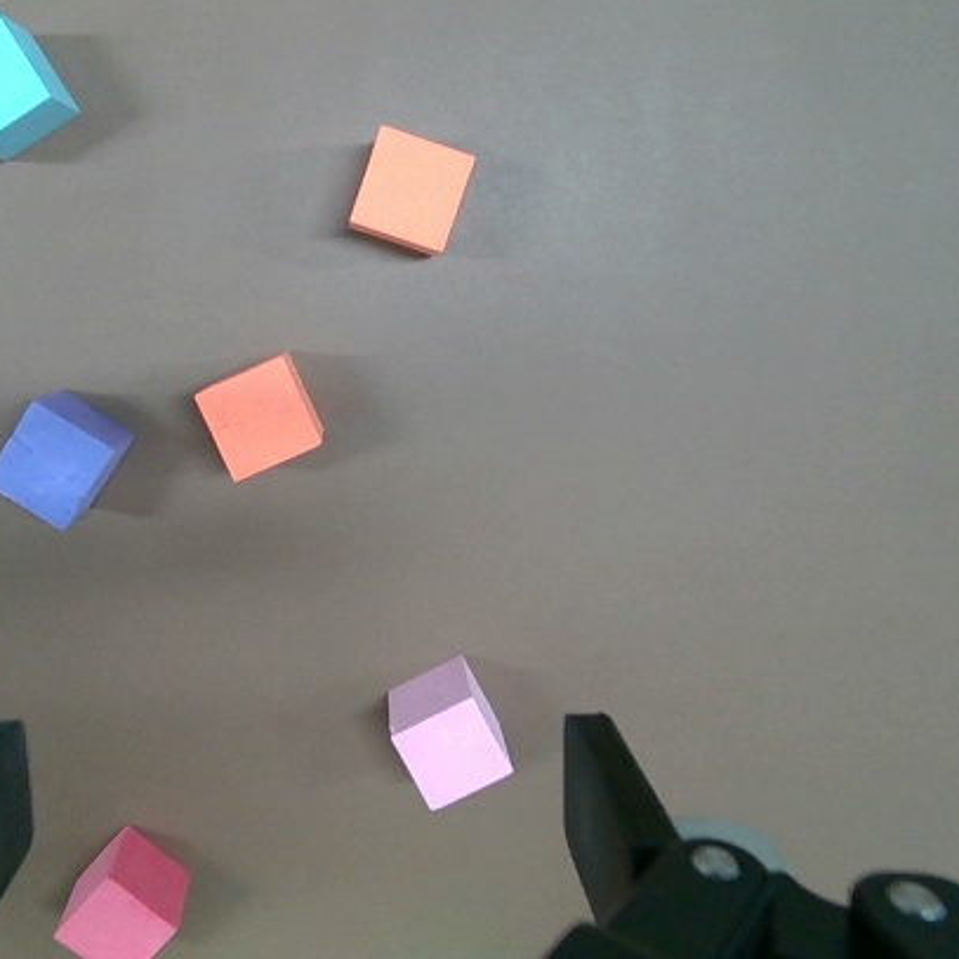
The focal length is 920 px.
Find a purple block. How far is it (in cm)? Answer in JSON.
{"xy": [62, 451], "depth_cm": 55.8}
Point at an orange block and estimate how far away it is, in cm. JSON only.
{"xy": [262, 418], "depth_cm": 55.4}
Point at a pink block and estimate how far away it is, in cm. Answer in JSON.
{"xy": [444, 729], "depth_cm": 57.9}
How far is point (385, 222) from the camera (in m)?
0.539
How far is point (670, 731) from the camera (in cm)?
64.7
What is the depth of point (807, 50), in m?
0.586
